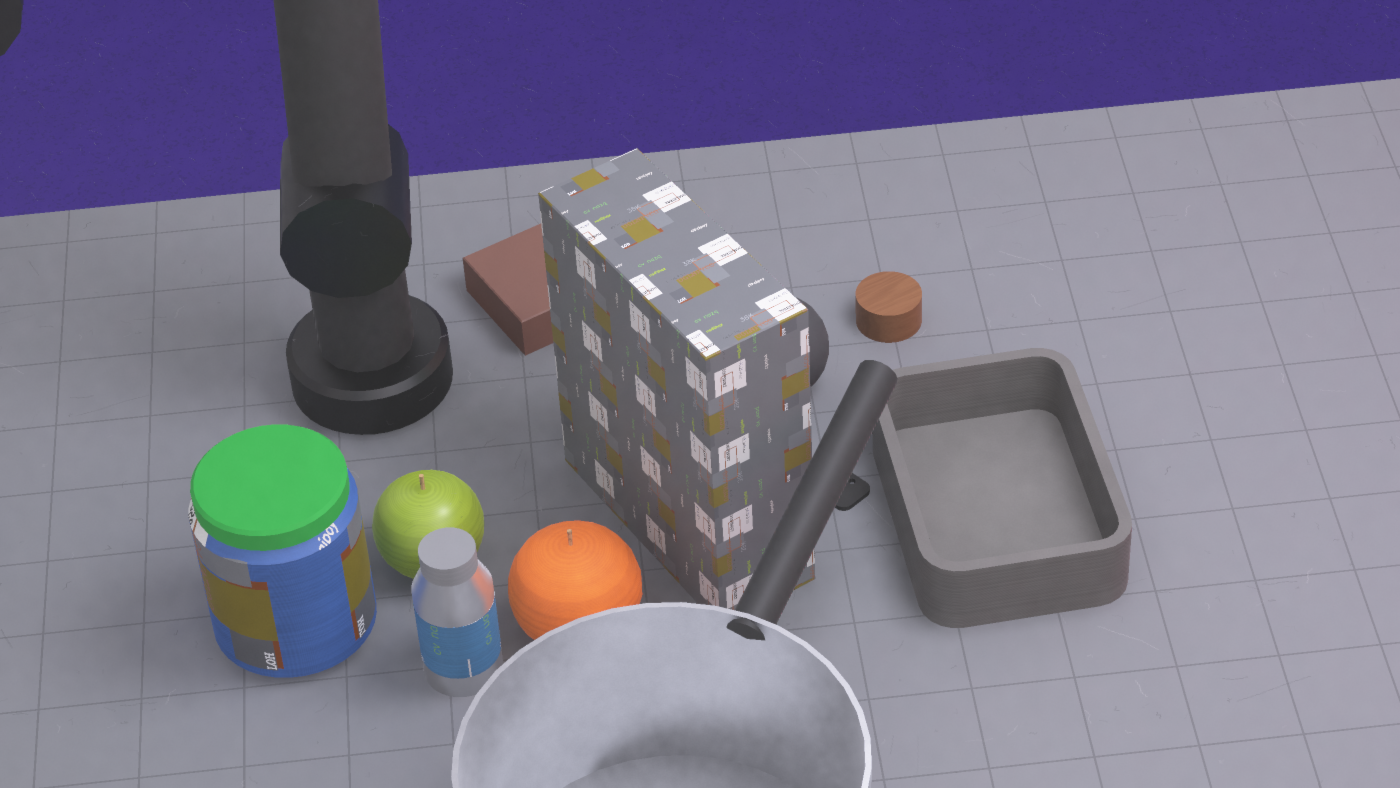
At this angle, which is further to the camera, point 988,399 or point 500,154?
point 500,154

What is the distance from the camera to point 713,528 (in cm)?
167.5

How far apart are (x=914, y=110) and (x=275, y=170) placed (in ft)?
2.333

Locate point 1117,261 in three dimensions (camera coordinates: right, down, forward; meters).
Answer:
(0.253, -0.080, 1.930)

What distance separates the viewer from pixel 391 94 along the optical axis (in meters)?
3.609

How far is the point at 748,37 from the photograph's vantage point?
3657 mm

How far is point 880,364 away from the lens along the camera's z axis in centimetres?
166.1

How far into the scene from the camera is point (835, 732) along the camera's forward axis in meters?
1.574

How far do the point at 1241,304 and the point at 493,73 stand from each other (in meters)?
1.846

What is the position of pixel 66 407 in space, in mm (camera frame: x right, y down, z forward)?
(-373, 8, 1876)

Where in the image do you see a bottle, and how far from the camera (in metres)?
(455, 614), 1.656 metres

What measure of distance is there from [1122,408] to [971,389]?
92 mm

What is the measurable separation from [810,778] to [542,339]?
38.2 centimetres

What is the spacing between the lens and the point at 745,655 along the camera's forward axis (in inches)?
62.84

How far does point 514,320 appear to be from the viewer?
1881 mm

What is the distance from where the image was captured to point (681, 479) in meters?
1.684

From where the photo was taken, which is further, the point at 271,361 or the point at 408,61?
the point at 408,61

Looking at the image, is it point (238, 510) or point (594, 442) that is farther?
point (594, 442)

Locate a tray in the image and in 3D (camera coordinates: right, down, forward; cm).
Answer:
(1001, 489), at (16.9, 5.4, 179.0)
